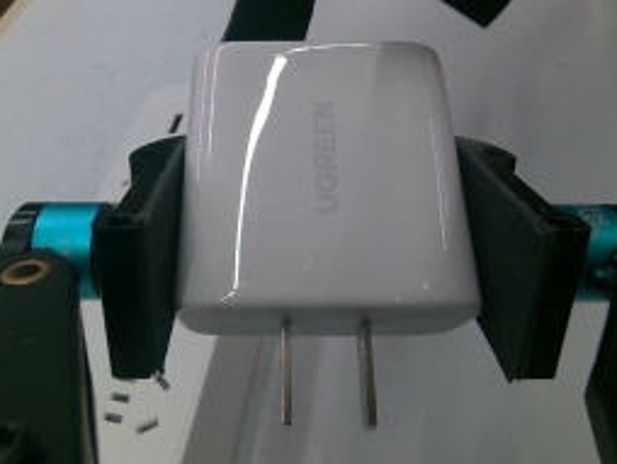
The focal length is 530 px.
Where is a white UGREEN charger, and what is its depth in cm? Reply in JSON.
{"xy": [329, 251], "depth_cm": 7.5}
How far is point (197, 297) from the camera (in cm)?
7.5
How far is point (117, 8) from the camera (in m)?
0.445
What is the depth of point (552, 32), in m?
0.237
